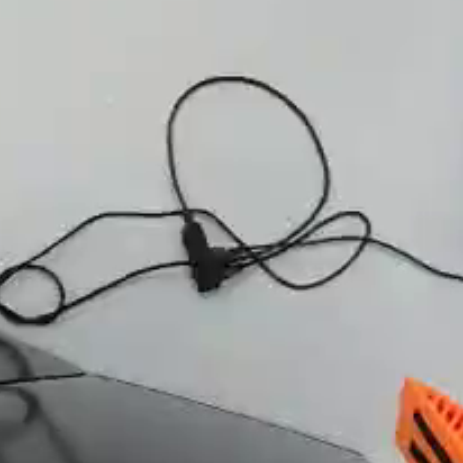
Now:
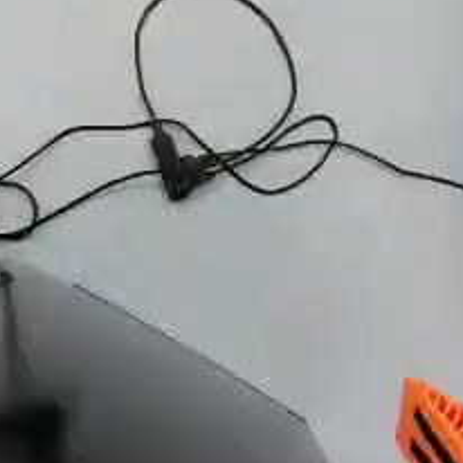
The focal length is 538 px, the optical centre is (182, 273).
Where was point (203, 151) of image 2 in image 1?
[234, 243]
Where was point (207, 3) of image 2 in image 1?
[242, 95]
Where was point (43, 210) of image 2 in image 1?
[70, 295]
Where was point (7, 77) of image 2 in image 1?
[40, 161]
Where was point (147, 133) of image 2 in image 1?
[177, 222]
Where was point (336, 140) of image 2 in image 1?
[368, 237]
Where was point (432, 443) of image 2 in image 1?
on the gripper
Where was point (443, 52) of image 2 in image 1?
out of view
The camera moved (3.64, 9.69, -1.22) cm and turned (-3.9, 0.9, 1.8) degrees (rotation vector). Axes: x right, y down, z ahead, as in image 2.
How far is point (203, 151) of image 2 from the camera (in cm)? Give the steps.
In image 1: (234, 243)
Lens distortion: small
Without the rotation = (234, 243) rotated by (3.9, -0.9, -1.8) degrees = (224, 205)
Disparity in y = 205 - 151 = 54 px
Pixels from centre = 205 - 273 = -68 px
Depth = (focal length * move down - pixels from centre * move ahead) / disparity = (538 * 9.69 - (-68) * (-1.22)) / 54 = (5213.22 - 82.96) / 54 = 5130.26 / 54 = 95.0 cm
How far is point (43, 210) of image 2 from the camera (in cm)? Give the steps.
In image 1: (70, 295)
Lens distortion: small
Without the rotation = (70, 295) rotated by (3.9, -0.9, -1.8) degrees = (61, 262)
Disparity in y = 262 - 210 = 52 px
Pixels from centre = 262 - 273 = -11 px
Depth = (focal length * move down - pixels from centre * move ahead) / disparity = (538 * 9.69 - (-11) * (-1.22)) / 52 = (5213.22 - 13.42) / 52 = 5199.8 / 52 = 100.0 cm
